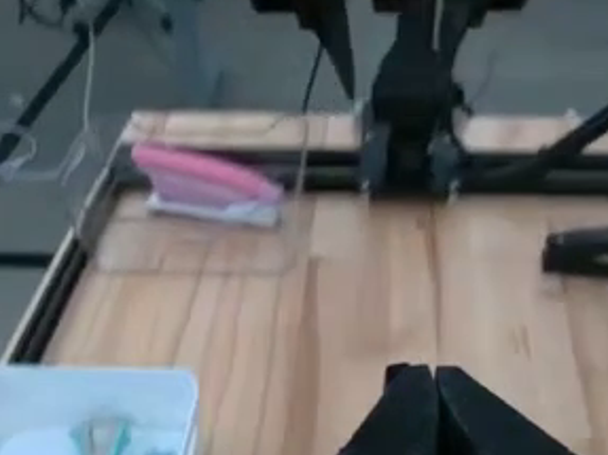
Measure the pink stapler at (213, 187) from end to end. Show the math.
Actual size ≈ 15.9 cm
Endpoints: (146, 175), (280, 199)
Apparent size = sqrt((280 - 146)^2 + (199 - 175)^2) = 136 px
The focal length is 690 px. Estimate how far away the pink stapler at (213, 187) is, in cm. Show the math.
Depth = focal length * actual size / apparent size = 690 * 15.9 / 136 = 80.7 cm
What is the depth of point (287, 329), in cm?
69.9
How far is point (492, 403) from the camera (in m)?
0.091
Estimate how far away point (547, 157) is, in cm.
82.5
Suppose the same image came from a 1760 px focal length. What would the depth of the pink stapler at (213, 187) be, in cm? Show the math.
Depth = focal length * actual size / apparent size = 1760 * 15.9 / 136 = 205.8 cm
